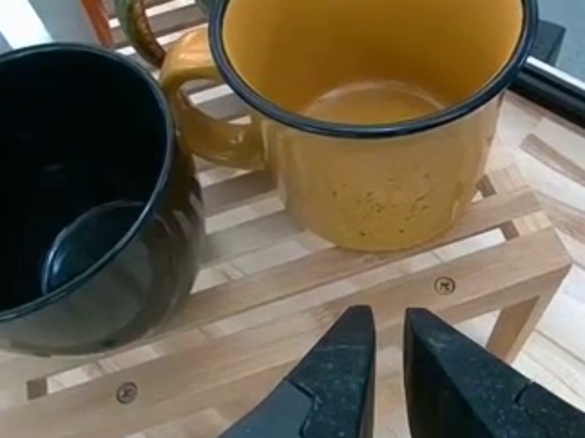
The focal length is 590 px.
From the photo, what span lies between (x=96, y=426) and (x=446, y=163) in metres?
0.177

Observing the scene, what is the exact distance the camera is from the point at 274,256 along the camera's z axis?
278 mm

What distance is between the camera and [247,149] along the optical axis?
0.909 ft

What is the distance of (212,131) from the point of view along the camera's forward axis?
0.271m

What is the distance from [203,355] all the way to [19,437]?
0.269 ft

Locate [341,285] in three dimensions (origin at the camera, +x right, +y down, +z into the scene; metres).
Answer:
(0.023, 0.030, 0.265)

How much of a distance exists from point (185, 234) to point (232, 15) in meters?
0.081

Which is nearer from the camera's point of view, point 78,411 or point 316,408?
point 316,408

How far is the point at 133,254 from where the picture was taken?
18.6 centimetres

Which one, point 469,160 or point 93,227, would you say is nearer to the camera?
point 469,160

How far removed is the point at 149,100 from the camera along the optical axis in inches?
8.65

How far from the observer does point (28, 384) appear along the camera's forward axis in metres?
0.262

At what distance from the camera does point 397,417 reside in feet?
1.316

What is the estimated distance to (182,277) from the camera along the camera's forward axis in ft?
0.749

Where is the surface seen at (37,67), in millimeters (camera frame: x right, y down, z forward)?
(-97, -58, 235)

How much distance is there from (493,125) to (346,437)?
0.170 meters

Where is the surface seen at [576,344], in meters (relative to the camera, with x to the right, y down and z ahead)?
(0.201, 0.089, 0.399)

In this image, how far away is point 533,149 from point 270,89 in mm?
313

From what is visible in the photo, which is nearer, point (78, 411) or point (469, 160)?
point (469, 160)

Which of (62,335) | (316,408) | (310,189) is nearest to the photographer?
(316,408)

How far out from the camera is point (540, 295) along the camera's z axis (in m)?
0.273

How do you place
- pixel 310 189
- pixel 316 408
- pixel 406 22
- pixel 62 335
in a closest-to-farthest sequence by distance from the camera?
1. pixel 316 408
2. pixel 62 335
3. pixel 310 189
4. pixel 406 22
